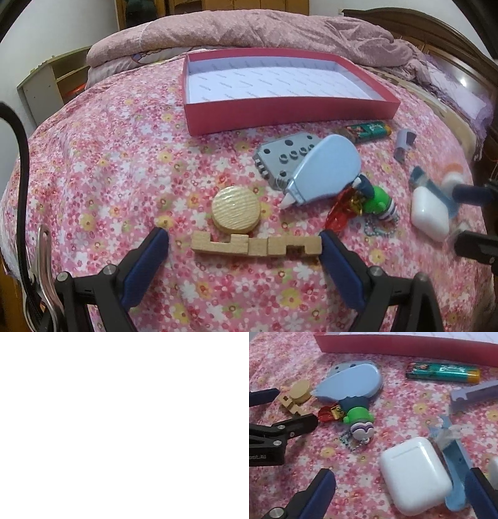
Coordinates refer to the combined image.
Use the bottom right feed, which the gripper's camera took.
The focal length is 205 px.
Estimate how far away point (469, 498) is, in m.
0.102
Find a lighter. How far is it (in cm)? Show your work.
Pixel: (442, 372)
Edge pixels: (406, 369), (481, 375)
Size in pixels = sqrt((481 - 406)^2 + (375 - 369)^2) = 75 px
Actual size ≈ 7.8 cm
Distance = focal length * actual size / size in pixels = 205 * 7.8 / 75 = 21.3 cm
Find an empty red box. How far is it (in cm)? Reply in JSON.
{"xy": [420, 346], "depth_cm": 21.8}
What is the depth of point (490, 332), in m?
0.245
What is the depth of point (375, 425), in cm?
18.9
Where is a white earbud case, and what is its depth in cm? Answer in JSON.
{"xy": [416, 481], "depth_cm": 13.2}
